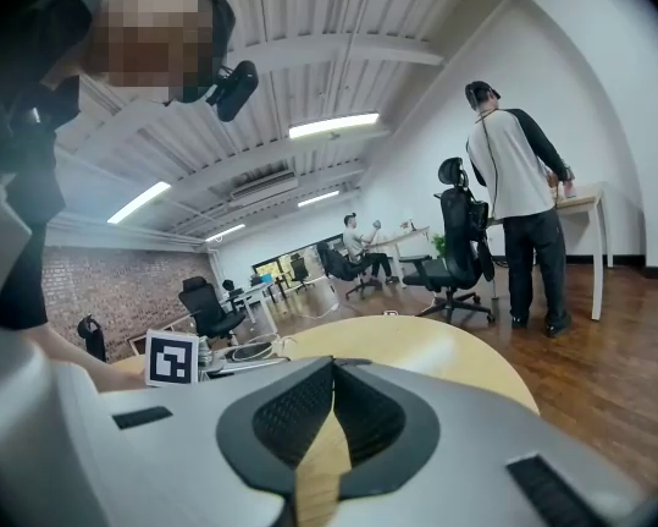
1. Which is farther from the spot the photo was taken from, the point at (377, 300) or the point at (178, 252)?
The point at (178, 252).
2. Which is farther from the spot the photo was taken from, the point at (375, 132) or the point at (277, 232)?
The point at (277, 232).
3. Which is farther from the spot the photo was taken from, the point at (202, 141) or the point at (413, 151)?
The point at (413, 151).
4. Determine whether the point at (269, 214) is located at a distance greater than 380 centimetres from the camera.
Yes.
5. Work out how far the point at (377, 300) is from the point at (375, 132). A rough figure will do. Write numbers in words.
Two hundred ninety-eight centimetres.
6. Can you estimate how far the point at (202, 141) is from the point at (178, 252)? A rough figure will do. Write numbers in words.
Three hundred sixty-one centimetres.
